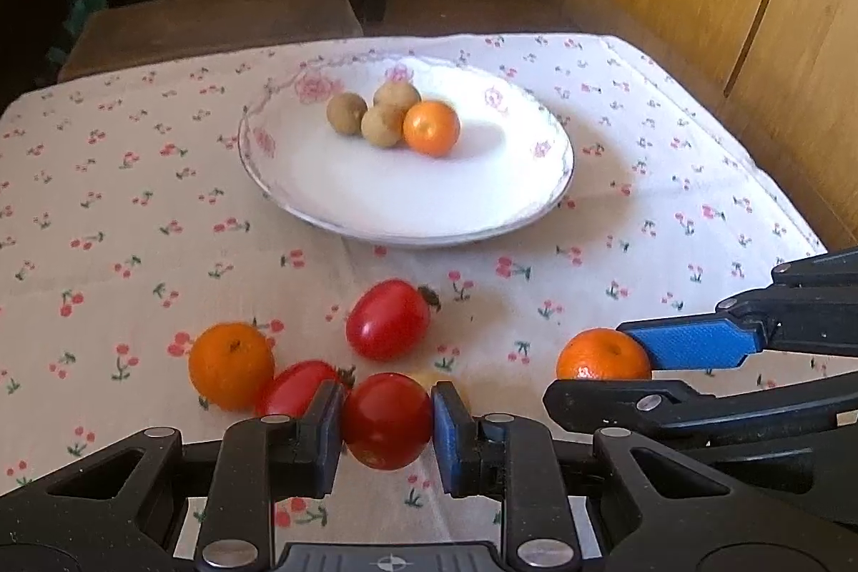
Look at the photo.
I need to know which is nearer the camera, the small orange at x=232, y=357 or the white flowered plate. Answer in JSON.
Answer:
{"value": "small orange"}
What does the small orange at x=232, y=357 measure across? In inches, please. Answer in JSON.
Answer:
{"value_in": 1.2}
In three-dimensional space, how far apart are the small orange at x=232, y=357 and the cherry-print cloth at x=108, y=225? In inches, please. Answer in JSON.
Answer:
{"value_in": 5.3}
